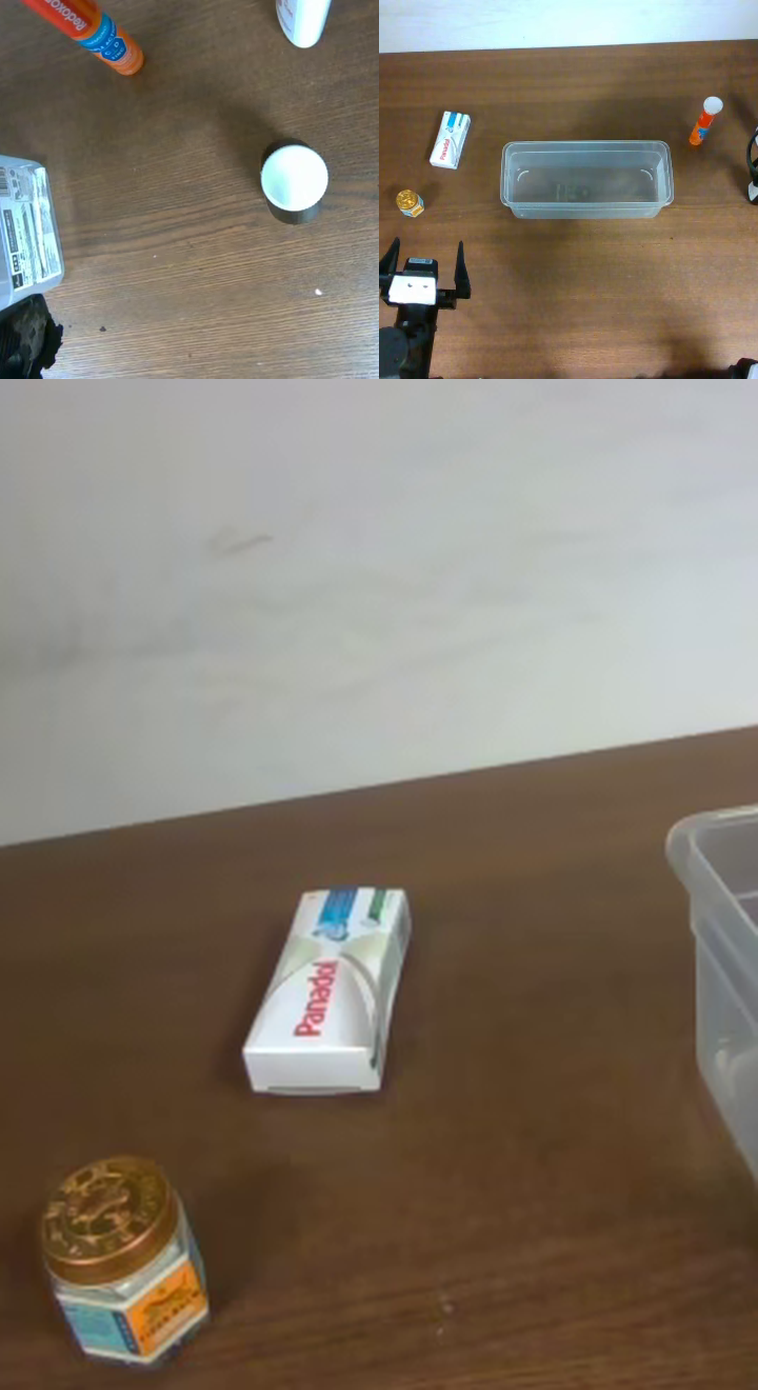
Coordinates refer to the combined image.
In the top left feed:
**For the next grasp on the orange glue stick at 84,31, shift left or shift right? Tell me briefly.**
I'd say left.

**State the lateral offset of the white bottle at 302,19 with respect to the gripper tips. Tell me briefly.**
About 5.6 cm to the right, I think.

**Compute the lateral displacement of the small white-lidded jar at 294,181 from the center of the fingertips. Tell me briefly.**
That's 3.6 cm to the right.

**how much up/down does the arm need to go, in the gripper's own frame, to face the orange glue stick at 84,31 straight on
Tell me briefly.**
Shift 7.3 cm up to line up.

